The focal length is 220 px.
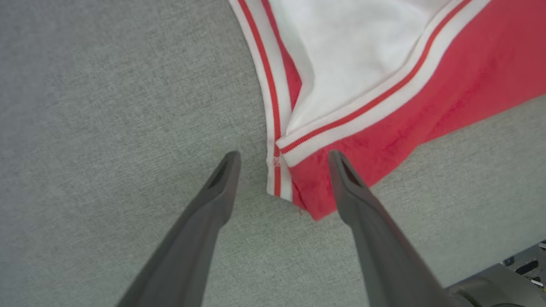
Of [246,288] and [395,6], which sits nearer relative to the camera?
[395,6]

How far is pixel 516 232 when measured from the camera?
0.552 ft

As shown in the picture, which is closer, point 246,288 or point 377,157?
point 377,157

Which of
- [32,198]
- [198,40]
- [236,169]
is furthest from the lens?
[32,198]

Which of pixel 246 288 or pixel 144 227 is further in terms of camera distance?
pixel 246 288

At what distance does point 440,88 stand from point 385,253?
113mm

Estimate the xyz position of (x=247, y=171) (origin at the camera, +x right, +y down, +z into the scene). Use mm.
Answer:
(-16, 11, 140)

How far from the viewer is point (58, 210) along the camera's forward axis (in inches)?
5.68

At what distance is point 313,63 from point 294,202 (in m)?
0.086

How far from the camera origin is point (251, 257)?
159mm

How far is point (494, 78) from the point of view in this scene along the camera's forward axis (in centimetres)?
12.9

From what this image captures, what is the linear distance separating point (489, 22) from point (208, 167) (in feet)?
0.627

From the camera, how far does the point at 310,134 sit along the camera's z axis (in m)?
0.125

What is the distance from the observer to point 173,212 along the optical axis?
146 millimetres

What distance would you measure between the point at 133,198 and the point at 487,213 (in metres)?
0.250

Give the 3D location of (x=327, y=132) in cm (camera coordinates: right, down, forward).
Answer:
(3.1, -1.2, 12.4)

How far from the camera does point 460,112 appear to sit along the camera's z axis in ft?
0.441

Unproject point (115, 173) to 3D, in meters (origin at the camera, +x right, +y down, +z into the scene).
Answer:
(-0.098, 0.013, 0.139)

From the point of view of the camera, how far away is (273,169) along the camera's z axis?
0.457ft

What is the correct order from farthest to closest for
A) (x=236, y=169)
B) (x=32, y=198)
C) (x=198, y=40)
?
(x=32, y=198) > (x=198, y=40) > (x=236, y=169)

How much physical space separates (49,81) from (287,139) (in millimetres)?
147

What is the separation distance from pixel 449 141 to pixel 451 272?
117 millimetres

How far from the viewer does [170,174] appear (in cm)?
14.0
